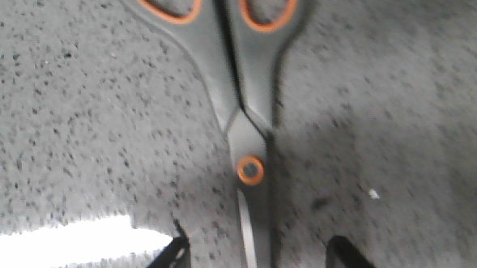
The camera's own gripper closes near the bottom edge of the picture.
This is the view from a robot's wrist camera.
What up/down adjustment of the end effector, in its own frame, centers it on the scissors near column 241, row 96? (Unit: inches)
up by 1.4 in

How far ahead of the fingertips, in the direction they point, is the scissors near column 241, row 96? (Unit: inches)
about 2.6 in

